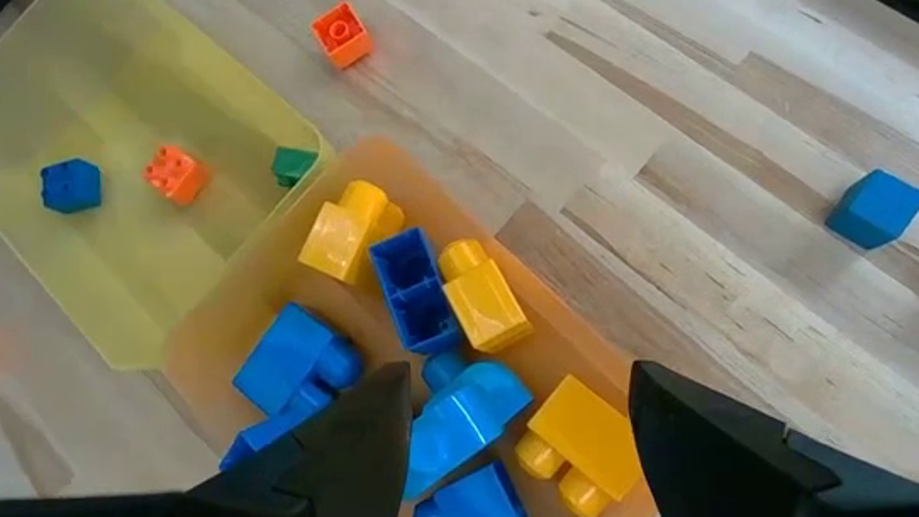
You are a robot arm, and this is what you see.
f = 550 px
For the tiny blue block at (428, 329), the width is 32 mm.
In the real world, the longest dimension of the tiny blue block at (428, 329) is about 68 mm.
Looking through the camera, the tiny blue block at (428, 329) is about 313 mm away.
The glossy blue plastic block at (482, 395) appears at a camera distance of 300 mm.
